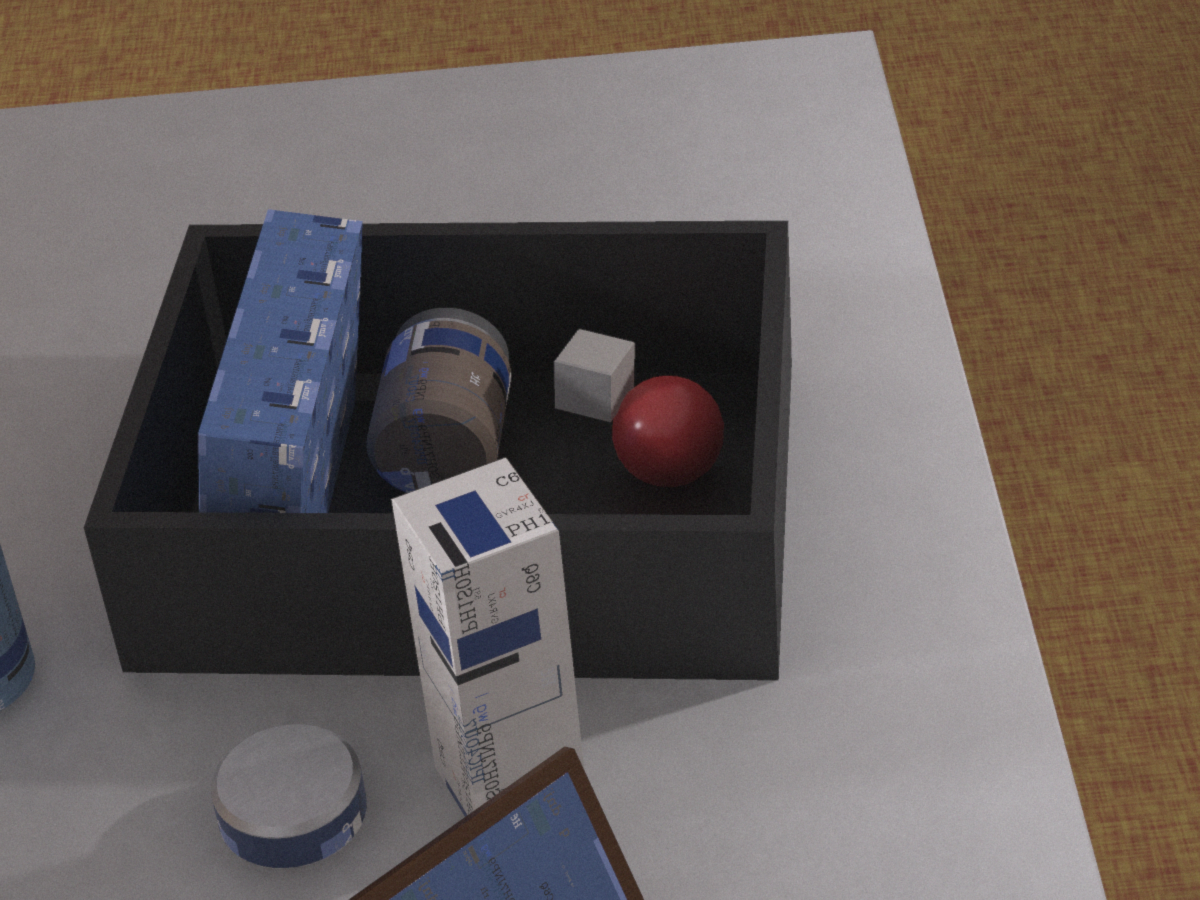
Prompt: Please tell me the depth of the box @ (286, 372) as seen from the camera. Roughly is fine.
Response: around 5 feet

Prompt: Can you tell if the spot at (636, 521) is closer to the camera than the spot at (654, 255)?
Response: yep

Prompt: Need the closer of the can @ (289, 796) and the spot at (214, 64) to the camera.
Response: the can @ (289, 796)

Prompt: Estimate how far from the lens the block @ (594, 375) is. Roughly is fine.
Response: around 5 feet

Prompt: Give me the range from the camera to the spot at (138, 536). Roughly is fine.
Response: around 5 feet

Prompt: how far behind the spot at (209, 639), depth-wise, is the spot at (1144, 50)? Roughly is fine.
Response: around 7 feet

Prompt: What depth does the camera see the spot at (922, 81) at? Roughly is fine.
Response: around 12 feet

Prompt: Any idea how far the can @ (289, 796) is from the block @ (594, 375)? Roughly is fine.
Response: around 1 foot

